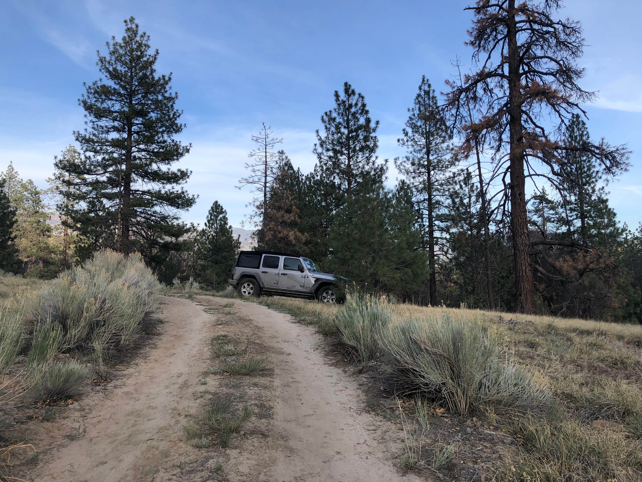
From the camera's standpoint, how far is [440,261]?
81.5ft

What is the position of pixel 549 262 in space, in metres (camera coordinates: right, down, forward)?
(8.44, 0.79, 13.49)

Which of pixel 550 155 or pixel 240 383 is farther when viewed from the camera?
pixel 550 155

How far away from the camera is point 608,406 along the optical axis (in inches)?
159

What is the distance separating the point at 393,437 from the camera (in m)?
3.64

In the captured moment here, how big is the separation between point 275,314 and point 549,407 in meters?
7.57

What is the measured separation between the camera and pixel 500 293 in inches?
1179

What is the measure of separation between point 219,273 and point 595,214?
30.9m

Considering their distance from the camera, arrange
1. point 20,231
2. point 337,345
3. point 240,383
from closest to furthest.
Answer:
1. point 240,383
2. point 337,345
3. point 20,231

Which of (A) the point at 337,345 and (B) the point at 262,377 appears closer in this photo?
(B) the point at 262,377

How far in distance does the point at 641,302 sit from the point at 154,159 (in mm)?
46857

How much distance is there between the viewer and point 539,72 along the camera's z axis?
542 inches

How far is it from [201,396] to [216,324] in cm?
392

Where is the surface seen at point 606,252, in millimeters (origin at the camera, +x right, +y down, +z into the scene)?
(10406, 414, 13281)

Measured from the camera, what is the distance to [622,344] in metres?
8.07

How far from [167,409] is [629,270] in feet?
115

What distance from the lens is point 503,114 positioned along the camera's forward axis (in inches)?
547

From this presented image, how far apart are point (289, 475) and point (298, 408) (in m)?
1.32

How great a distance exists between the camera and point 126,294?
6770mm

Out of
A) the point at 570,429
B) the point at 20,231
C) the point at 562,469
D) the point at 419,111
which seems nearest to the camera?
the point at 562,469

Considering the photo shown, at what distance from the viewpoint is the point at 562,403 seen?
423 centimetres

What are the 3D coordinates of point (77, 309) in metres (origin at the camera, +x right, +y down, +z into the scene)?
(-3.93, 1.11, 5.89)

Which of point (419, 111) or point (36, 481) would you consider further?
point (419, 111)
